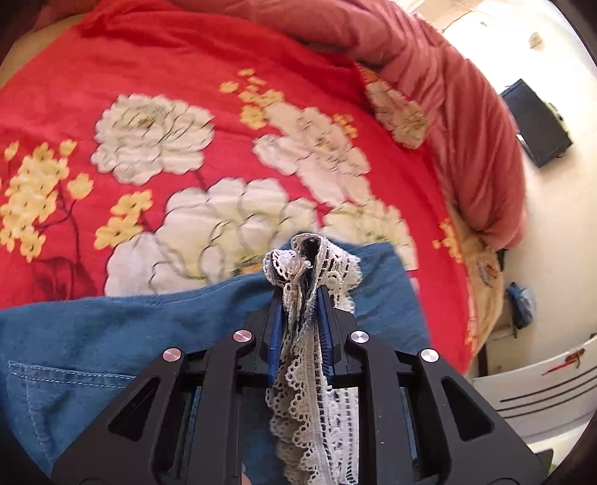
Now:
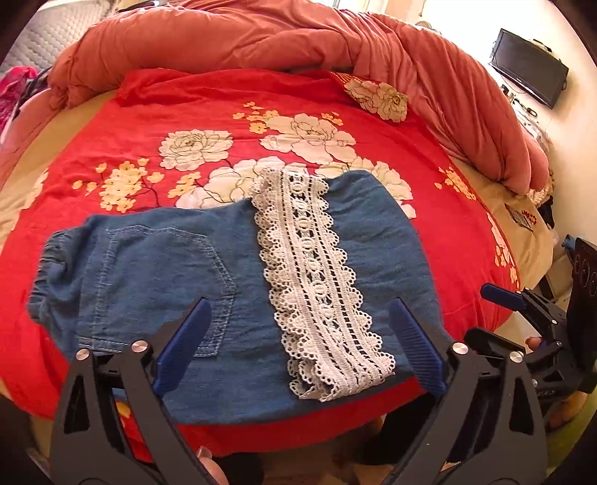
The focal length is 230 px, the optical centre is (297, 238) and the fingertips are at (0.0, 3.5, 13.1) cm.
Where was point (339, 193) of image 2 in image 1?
[366, 283]
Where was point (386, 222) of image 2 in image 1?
[412, 327]
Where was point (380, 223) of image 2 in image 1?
[405, 330]
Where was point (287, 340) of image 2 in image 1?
out of view
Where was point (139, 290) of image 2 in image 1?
out of view
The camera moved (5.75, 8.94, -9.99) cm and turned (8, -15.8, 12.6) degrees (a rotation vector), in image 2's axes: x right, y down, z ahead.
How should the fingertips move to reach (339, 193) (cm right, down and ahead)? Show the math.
Same point in image 1: (366, 283)
Lens distortion: small
Corrected for the turn = (366, 283) rotated by (-8, 15.8, -12.6) degrees = (462, 299)
Shift in x = 462 - 339 = 123 px
Pixels from centre = 462 - 297 = 165 px
Depth = (focal length * move right - pixels from centre * move ahead) / shift = (230 * 5.75 - 165 * (-9.99)) / 123 = (1322.5 - (-1648.35)) / 123 = 2970.85 / 123 = 24.2 cm
Right of the camera = (x - centre x) * depth / focal length = (339 - 297) * 24.2 / 230 = 4.4 cm
Down from the camera = (y - centre y) * depth / focal length = (193 - 238) * 24.2 / 230 = -4.7 cm
From the fingertips = (right, down, depth) - fingertips = (4.4, -4.7, 24.2) - (0.0, 3.5, 13.1) = (4.4, -8.2, 11.1) cm
Between the fingers? no
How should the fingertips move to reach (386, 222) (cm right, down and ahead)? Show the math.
Same point in image 1: (412, 327)
Lens distortion: too large to triangulate
Estimated depth ~ 22.2 cm
Right of the camera ~ 9.0 cm
Down from the camera ~ -1.6 cm
From the fingertips = (right, down, depth) - fingertips = (9.0, -1.6, 22.2) - (0.0, 3.5, 13.1) = (9.0, -5.1, 9.1) cm
Between the fingers? no
